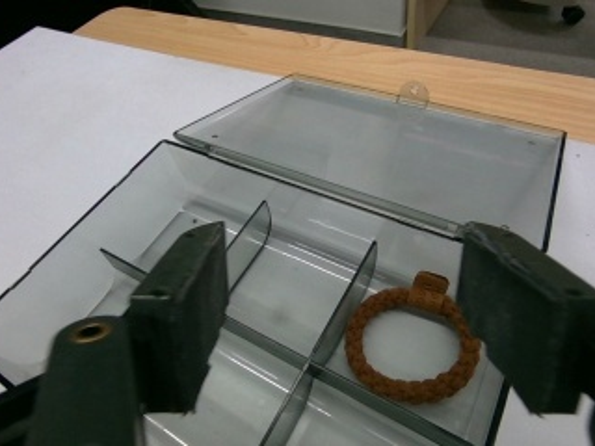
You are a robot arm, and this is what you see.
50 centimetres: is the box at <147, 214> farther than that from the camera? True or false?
False

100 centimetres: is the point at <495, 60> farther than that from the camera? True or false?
True

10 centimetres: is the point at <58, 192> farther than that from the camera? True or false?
True

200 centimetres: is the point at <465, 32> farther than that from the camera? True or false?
False

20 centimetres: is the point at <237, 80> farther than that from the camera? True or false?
True

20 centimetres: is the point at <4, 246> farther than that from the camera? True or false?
True

